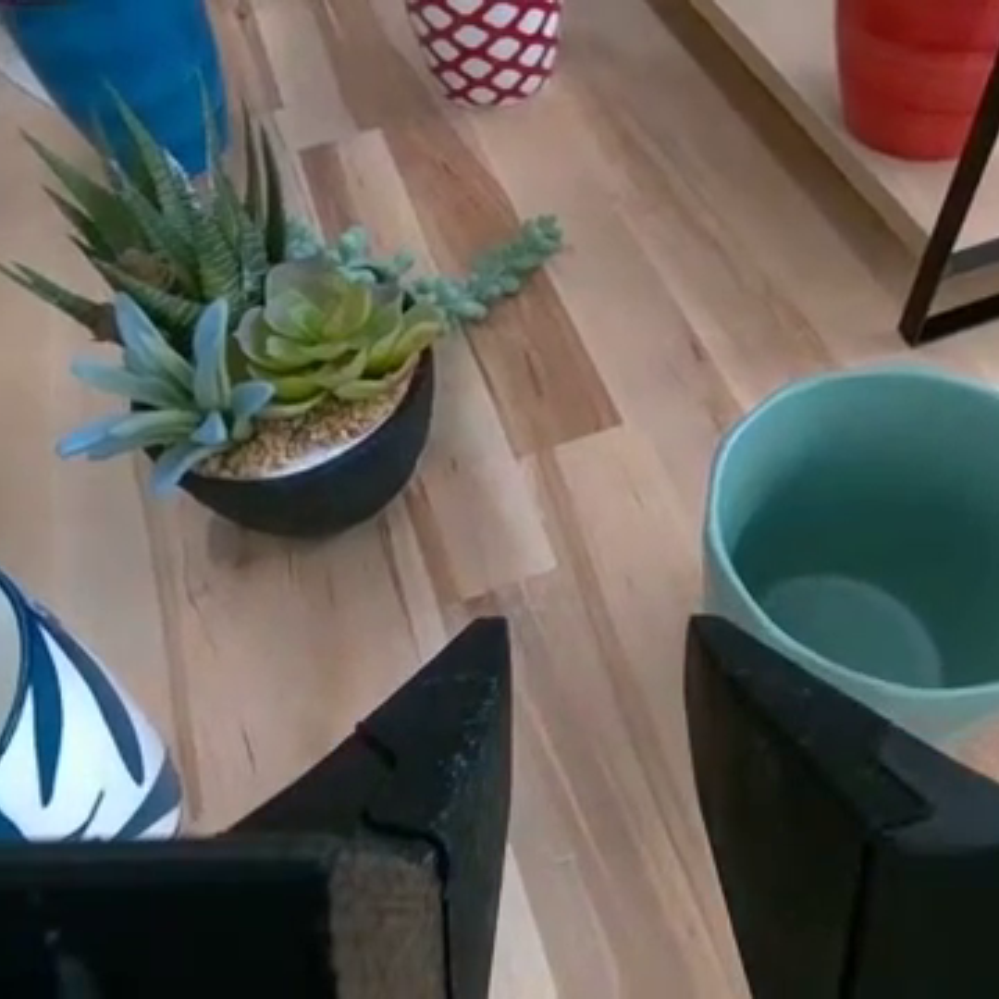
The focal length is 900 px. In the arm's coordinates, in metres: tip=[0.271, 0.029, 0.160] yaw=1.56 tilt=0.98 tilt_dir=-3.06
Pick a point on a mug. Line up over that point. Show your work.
Mug: pixel (908, 531)
Where the gripper would land: (643, 921)
Offset right in the picture ≈ 0.084 m
Offset up in the picture ≈ 0.095 m
Picture right, in the arm's axes = (cos(yaw), sin(yaw)) = (cos(1.56), sin(1.56)) = (0.011, 1.000)
Picture up, in the arm's axes = (-sin(yaw), cos(yaw)) = (-1.000, 0.011)
Move = offset right × picture right + offset up × picture up = 0.084 × (0.011, 1.000) + 0.095 × (-1.000, 0.011) = (-0.094, 0.085) m
New position = tip + move = (0.271, 0.029) + (-0.094, 0.085) = (0.177, 0.114) m
Length of the move = √((-0.094)² + 0.085²) = 0.127 m
Lined up before moving (within 0.02 m)? 0.127 ≥ 0.02, so no
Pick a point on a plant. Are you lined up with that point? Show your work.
Plant: pixel (334, 337)
Where the gripper would land: (643, 921)
Offset right in the picture ≈ -0.082 m
Offset up in the picture ≈ 0.153 m
Picture right, in the arm's axes = (cos(yaw), sin(yaw)) = (cos(1.56), sin(1.56)) = (0.011, 1.000)
Picture up, in the arm's axes = (-sin(yaw), cos(yaw)) = (-1.000, 0.011)
Move = offset right × picture right + offset up × picture up = -0.082 × (0.011, 1.000) + 0.153 × (-1.000, 0.011) = (-0.154, -0.080) m
New position = tip + move = (0.271, 0.029) + (-0.154, -0.080) = (0.117, -0.051) m
Length of the move = √((-0.154)² + (-0.080)²) = 0.174 m
Lined up (within 0.02 m)? 0.174 ≥ 0.02, so no
